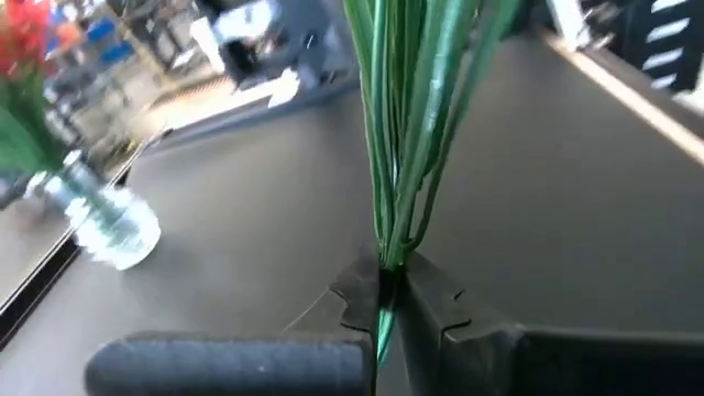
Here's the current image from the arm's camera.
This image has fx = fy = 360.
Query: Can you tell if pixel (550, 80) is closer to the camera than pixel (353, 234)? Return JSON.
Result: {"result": false}
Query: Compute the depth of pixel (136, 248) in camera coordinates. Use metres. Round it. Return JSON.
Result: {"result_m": 0.42}
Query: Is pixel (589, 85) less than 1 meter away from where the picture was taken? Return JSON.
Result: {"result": true}
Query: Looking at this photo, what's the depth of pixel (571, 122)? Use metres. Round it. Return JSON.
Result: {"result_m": 0.35}
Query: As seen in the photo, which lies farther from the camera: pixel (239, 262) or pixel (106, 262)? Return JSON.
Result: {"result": "pixel (106, 262)"}
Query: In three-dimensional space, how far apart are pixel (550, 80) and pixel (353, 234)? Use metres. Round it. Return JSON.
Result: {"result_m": 0.30}
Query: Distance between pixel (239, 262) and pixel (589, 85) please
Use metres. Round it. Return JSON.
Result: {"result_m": 0.42}
